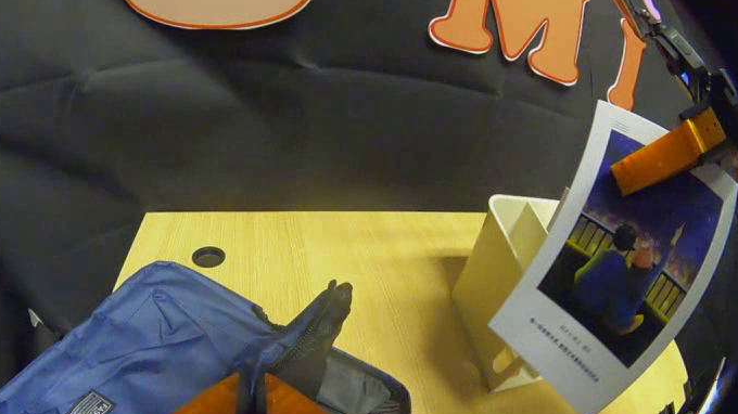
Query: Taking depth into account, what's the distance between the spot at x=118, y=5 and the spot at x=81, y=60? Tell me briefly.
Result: Around 108 mm, point to point.
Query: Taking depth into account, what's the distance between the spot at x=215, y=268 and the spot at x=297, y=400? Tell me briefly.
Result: Around 462 mm, point to point.
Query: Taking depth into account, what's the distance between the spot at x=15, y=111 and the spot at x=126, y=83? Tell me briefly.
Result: Around 187 mm, point to point.
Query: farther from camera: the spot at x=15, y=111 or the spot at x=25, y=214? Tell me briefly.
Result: Looks like the spot at x=25, y=214.
